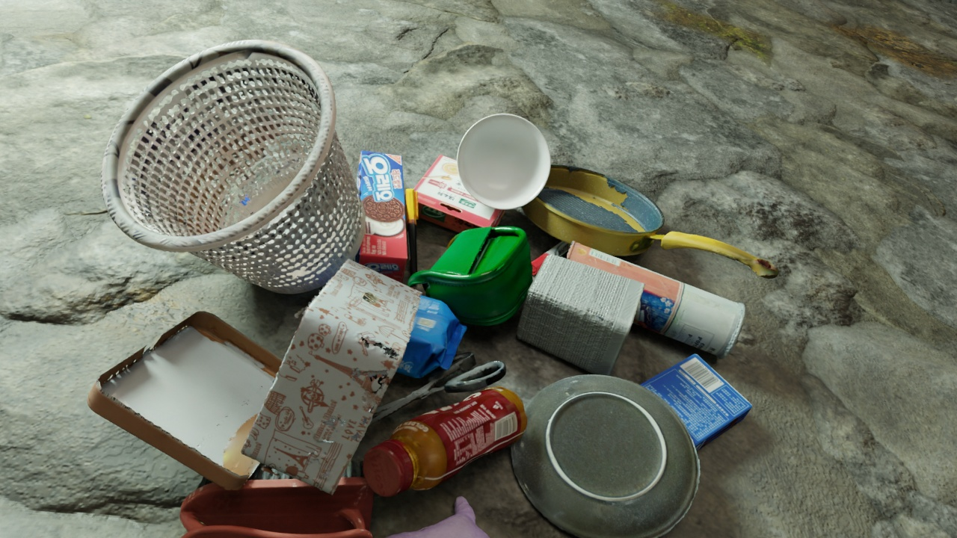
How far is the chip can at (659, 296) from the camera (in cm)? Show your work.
Edges: (566, 257), (742, 323)
Physical size across the view ≈ 22.6 cm
Apparent size = √((742 - 566)² + (323 - 257)²) = 188 px
Focal length ≈ 690 px
Depth = focal length · physical size / apparent size = 690 · 22.6 / 188 = 82.9 cm
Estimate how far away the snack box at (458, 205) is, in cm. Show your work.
Edges: (435, 159), (496, 225)
Physical size across the view ≈ 11.9 cm
Apparent size = √((496 - 435)² + (225 - 159)²) = 90 px
Depth = focal length · physical size / apparent size = 690 · 11.9 / 90 = 91.2 cm
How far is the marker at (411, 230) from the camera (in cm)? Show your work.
Edges: (410, 188), (415, 272)
Physical size across the view ≈ 10.1 cm
Apparent size = √((415 - 410)² + (272 - 188)²) = 84 px
Depth = focal length · physical size / apparent size = 690 · 10.1 / 84 = 83.0 cm
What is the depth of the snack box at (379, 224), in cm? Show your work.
Edges: (380, 152), (382, 273)
Physical size across the view ≈ 14.9 cm
Apparent size = √((382 - 380)² + (273 - 152)²) = 121 px
Depth = focal length · physical size / apparent size = 690 · 14.9 / 121 = 85.0 cm
